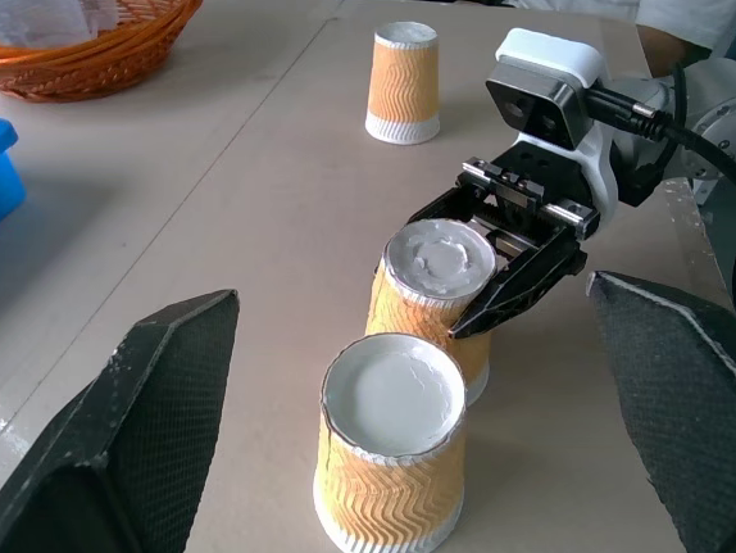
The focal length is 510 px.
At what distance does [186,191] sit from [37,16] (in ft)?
0.821

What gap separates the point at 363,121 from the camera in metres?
0.468

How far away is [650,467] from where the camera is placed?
0.263 ft

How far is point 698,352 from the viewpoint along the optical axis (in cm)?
7.0

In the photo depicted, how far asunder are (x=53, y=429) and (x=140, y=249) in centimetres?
31.9

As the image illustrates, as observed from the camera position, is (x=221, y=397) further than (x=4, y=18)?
No

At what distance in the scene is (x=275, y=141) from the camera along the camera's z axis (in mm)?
447

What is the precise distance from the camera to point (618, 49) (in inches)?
23.78

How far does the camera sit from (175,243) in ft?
1.175

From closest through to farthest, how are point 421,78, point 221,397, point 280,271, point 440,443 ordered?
point 221,397, point 440,443, point 280,271, point 421,78

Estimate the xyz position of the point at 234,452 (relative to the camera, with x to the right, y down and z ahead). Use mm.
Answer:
(-67, 88, 252)

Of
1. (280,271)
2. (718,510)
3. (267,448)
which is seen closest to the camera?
(718,510)

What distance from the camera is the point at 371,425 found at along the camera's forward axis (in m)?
0.183

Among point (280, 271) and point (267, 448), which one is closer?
point (267, 448)

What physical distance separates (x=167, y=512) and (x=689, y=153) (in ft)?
0.985

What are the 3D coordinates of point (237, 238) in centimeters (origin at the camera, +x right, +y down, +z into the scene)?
(-9.3, -2.7, 36.2)

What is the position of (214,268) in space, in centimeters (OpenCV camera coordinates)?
(-10.3, -0.5, 34.1)

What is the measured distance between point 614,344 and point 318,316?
233 millimetres

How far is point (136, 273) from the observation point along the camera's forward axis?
1.111 feet

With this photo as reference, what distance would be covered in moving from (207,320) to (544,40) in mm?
205

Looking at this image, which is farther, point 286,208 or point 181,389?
point 286,208

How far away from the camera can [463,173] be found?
0.269 metres

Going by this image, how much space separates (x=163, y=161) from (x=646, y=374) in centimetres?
42.7
